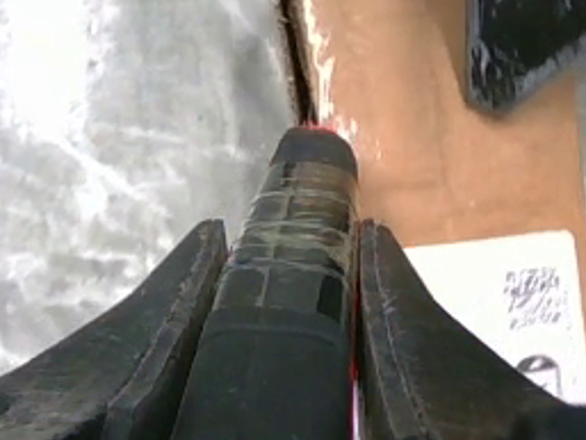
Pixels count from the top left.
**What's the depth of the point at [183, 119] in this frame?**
30.0 cm.

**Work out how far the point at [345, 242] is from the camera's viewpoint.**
13.3 cm.

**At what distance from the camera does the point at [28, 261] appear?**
30.0 cm.

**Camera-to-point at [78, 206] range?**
30.0 cm.

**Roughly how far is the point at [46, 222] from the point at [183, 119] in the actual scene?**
5.6 cm.

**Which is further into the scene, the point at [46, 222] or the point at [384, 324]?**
The point at [46, 222].

